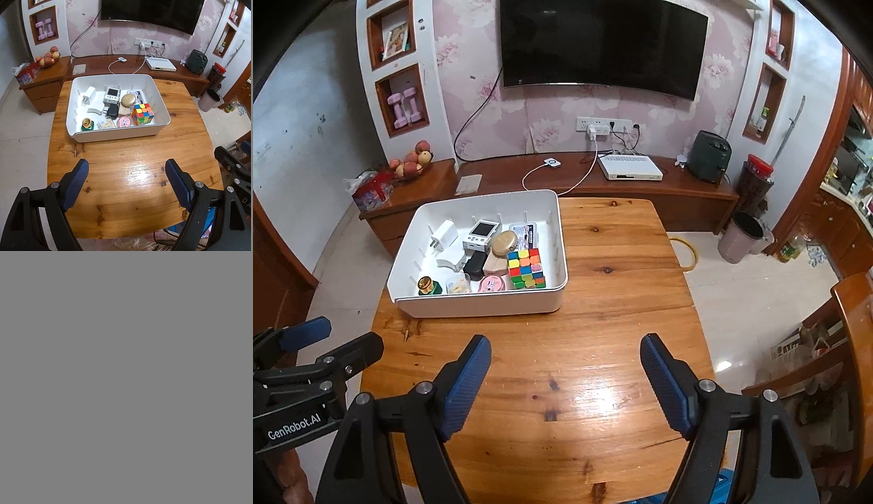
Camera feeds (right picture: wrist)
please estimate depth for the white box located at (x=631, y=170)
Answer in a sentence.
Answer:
In camera coordinates, the white box located at (x=631, y=170) has a depth of 113.4 cm.
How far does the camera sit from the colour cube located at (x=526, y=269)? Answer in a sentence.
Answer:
The colour cube located at (x=526, y=269) lies at roughly 38.5 cm from the camera.
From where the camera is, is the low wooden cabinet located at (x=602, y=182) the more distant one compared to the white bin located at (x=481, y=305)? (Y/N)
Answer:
Y
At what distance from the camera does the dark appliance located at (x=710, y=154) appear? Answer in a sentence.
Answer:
The camera sees the dark appliance located at (x=710, y=154) at a depth of 107.7 cm.
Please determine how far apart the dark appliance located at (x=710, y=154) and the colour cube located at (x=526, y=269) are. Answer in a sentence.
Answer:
The colour cube located at (x=526, y=269) lies at a distance from the dark appliance located at (x=710, y=154) of about 133.0 cm.
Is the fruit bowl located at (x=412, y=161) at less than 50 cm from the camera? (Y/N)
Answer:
N
